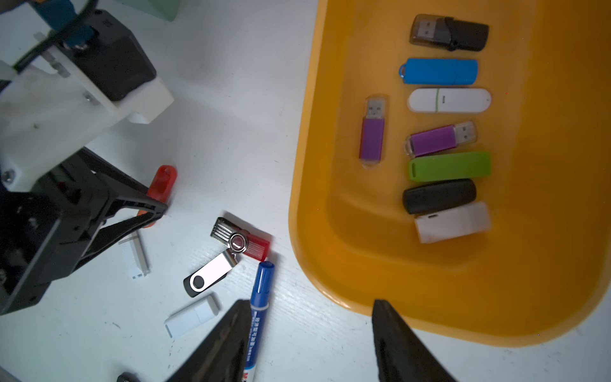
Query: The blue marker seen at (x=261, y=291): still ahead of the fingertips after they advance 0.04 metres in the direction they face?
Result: Yes.
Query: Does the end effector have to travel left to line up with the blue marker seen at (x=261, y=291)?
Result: Yes.
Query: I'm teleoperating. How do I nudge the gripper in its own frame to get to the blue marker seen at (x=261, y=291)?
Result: 0.039 metres to the left, 0.069 metres down, 0.068 metres forward.
